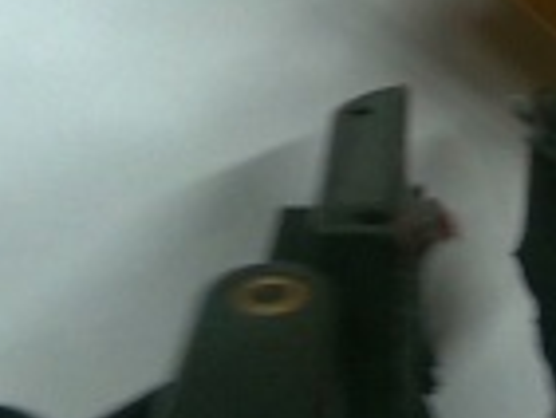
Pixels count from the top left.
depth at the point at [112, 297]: 12.2 cm
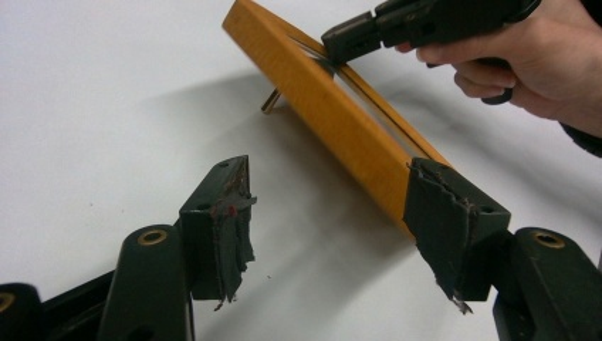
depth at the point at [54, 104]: 19.3 cm
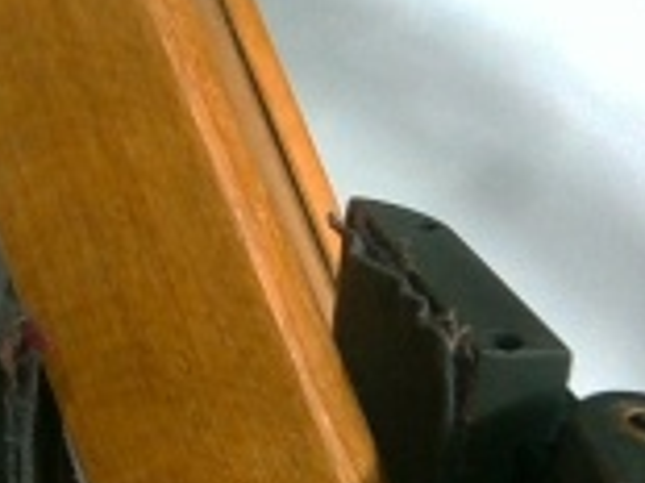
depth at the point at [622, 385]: 25.6 cm
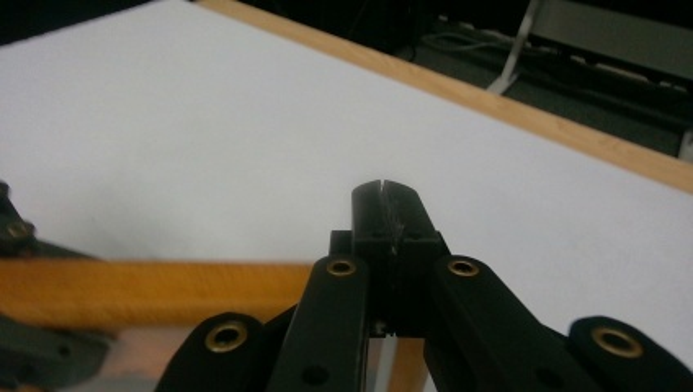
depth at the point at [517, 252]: 28.2 cm
